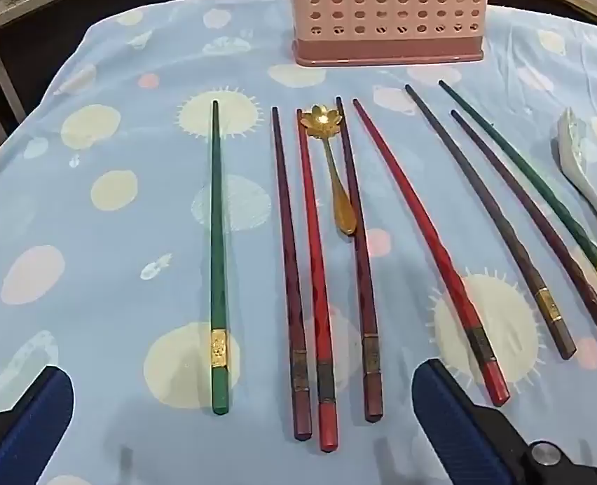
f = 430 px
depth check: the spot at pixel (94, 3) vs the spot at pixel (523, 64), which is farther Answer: The spot at pixel (94, 3)
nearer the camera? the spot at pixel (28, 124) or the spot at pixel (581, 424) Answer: The spot at pixel (581, 424)
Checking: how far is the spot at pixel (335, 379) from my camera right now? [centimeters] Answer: Roughly 18.8 cm
